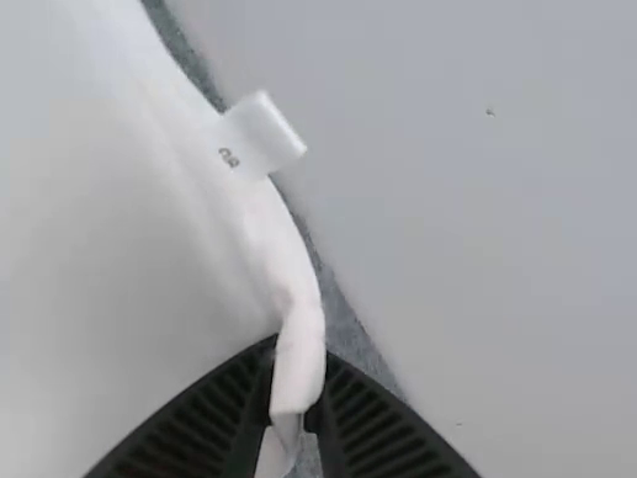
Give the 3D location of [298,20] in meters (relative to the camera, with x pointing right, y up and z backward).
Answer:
(-0.009, 0.104, -0.268)

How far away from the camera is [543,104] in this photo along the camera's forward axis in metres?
0.219

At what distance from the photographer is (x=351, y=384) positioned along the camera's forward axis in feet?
0.363

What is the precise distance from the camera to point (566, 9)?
20.0 centimetres

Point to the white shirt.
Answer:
[79, 269]

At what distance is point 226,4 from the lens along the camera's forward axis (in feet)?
0.938

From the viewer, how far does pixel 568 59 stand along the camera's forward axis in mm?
206

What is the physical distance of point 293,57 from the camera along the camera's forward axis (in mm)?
278

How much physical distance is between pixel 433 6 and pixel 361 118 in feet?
0.202

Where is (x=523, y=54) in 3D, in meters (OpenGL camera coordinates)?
(0.079, 0.071, -0.215)

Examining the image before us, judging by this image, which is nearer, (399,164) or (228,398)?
(228,398)

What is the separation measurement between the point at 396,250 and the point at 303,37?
0.116 meters

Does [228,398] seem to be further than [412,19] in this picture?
No

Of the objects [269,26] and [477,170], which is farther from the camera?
[269,26]

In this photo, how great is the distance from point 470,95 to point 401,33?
0.131ft

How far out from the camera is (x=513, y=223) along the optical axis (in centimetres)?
24.9

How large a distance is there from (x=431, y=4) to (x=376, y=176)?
8.5cm

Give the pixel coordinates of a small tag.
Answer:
[254,137]

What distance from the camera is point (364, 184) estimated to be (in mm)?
287
